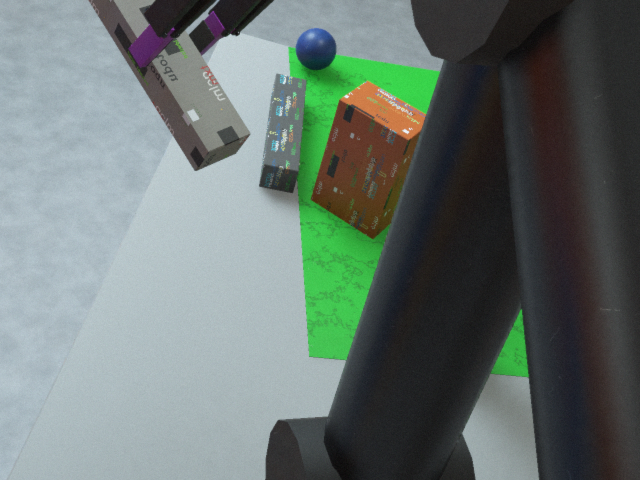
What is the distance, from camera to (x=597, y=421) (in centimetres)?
30.0

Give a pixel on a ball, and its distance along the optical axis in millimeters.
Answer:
(316, 49), 1269 millimeters

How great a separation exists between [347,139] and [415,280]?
573 mm

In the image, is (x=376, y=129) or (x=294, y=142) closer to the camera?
(x=376, y=129)

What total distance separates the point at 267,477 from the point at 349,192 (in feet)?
1.544

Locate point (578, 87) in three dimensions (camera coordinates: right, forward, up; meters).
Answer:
(0.094, 0.328, 0.055)

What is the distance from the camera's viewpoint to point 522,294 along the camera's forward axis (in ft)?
1.134

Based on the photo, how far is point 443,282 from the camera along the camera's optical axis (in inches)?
17.89

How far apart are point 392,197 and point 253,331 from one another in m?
0.237

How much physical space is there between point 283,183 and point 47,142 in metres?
1.543

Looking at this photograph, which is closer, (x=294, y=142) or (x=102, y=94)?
(x=294, y=142)

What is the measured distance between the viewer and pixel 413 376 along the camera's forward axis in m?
0.496

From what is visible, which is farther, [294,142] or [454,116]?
[294,142]

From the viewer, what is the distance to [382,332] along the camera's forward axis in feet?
1.627

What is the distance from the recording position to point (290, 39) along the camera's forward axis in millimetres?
3118

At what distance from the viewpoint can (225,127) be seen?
0.718m

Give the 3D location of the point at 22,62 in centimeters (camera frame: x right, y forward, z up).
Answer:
(-88.3, 268.6, 52.7)

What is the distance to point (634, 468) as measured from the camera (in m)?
0.291
